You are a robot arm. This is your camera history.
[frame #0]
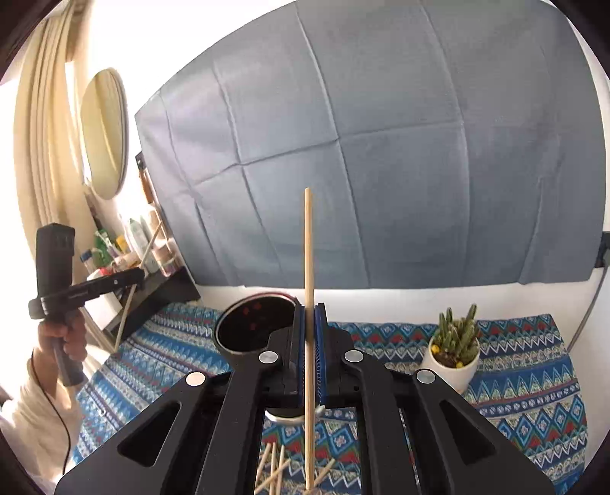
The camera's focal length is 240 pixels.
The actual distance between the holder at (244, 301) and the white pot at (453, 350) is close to 26.7 cm.
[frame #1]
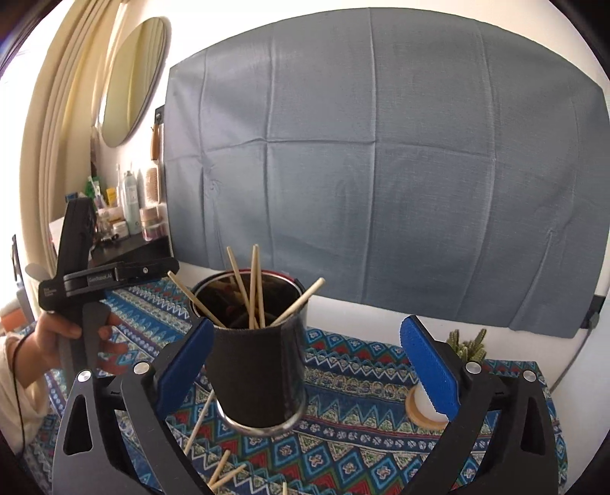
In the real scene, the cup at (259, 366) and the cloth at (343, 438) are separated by 14.8 cm, point to point.
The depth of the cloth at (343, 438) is 20.2 cm.
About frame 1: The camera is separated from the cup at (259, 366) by 16.8 cm.
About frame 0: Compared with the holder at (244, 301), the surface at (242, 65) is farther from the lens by 4.9 cm.
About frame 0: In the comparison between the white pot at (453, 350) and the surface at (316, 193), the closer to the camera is the white pot at (453, 350).
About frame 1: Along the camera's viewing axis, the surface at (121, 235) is 62.6 cm out.
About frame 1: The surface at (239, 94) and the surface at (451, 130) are 42.2 cm apart.
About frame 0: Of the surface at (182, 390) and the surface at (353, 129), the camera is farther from the surface at (353, 129).
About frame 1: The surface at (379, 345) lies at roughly 35.3 cm from the camera.
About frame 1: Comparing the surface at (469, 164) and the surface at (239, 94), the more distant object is the surface at (239, 94).
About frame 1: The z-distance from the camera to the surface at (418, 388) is 23.0 cm.
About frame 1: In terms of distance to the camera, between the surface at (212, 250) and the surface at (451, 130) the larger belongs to the surface at (212, 250).
